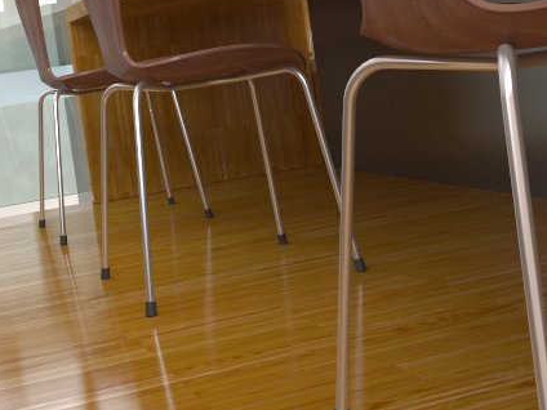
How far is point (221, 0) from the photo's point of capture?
11.0 ft

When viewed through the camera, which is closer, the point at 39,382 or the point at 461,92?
the point at 39,382

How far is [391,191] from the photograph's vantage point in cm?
286

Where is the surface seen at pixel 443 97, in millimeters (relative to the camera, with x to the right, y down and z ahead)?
(416, -263, 2781)

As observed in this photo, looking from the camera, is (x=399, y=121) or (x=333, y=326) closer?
(x=333, y=326)

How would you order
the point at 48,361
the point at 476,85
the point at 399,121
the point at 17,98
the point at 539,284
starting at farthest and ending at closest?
the point at 17,98 → the point at 399,121 → the point at 476,85 → the point at 48,361 → the point at 539,284

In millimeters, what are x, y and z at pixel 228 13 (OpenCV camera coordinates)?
(-142, -610, 3614)

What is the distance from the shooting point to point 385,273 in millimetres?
1886

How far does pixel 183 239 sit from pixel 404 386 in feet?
4.39

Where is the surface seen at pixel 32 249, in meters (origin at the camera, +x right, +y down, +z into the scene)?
(-0.57, 0.10, 2.74)

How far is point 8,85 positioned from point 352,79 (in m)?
2.56

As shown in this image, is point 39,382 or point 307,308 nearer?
point 39,382

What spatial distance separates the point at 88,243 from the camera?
2.72m

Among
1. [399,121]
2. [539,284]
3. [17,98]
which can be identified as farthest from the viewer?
[17,98]

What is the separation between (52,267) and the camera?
2437mm

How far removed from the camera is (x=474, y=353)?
1.36 meters

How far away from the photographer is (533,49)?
2.35m

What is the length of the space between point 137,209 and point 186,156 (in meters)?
0.42

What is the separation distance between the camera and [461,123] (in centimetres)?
272

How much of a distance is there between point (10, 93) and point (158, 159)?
0.49m

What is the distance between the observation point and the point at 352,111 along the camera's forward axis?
108cm

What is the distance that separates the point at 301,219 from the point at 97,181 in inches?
43.6

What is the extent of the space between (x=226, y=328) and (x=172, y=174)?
1.96m
